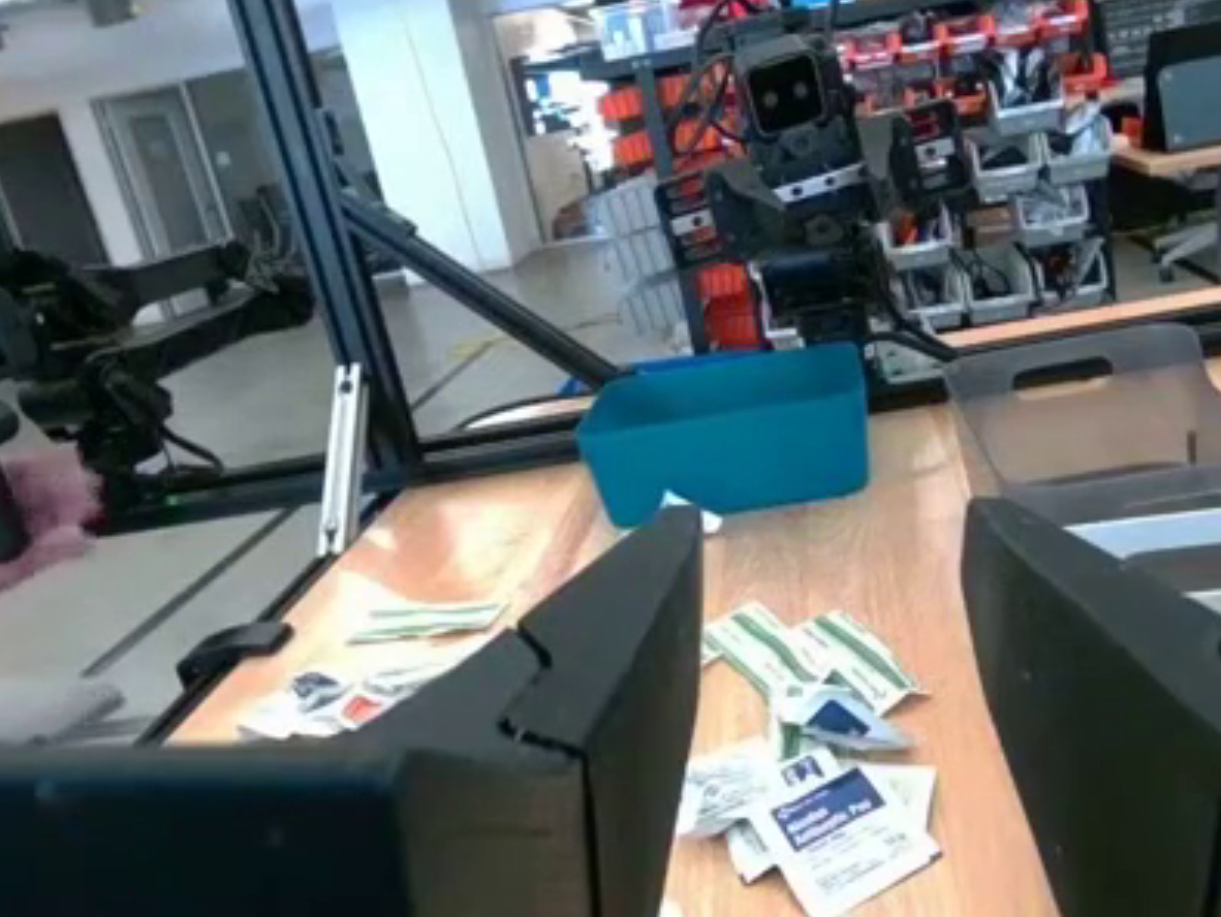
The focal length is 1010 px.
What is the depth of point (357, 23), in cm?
449.8
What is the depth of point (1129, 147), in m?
2.230
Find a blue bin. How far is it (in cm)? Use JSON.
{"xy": [739, 435], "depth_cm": 61.4}
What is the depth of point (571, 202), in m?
4.799
